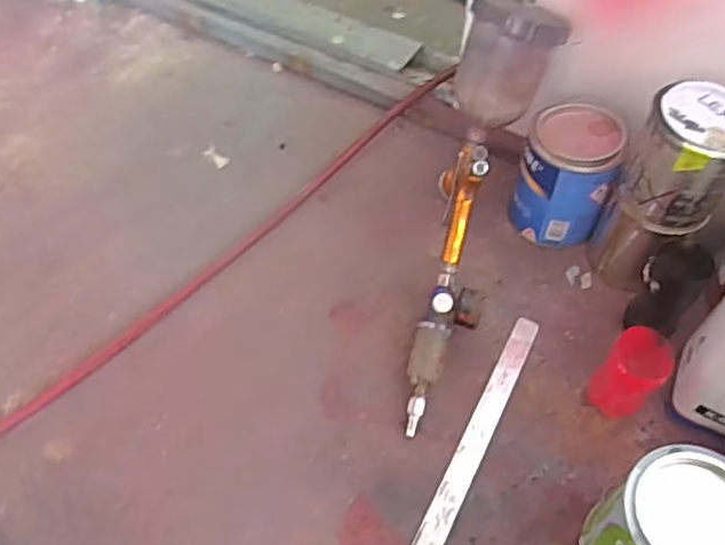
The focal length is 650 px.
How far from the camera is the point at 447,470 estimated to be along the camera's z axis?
62.7 cm

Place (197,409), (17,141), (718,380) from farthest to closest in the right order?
1. (17,141)
2. (197,409)
3. (718,380)

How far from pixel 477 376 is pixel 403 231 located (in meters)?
0.215

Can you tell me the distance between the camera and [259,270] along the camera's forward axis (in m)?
0.750

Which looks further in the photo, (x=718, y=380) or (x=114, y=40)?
(x=114, y=40)

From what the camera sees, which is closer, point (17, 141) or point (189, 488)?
point (189, 488)

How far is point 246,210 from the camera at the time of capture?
815mm

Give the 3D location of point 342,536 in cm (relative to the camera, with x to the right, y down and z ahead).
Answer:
(-1.8, 24.1, 59.0)

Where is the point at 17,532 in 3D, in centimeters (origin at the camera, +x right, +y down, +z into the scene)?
(-30.4, 23.0, 58.2)

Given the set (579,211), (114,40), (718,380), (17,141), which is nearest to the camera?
(718,380)

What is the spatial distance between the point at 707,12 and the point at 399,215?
39.5 cm

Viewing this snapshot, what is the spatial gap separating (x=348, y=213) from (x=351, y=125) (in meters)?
0.154

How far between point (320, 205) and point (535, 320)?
0.990 feet

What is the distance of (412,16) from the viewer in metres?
1.087

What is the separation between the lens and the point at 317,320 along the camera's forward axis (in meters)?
0.723

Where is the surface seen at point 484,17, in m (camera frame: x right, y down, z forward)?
(0.127, -0.263, 0.678)

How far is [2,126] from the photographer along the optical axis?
2.986ft

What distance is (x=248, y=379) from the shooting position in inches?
26.41

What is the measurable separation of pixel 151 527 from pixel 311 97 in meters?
0.611

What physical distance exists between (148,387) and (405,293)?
0.296 meters

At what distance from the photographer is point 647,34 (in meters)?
0.686

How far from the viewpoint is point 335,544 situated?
586mm

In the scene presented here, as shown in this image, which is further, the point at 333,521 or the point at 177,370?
the point at 177,370
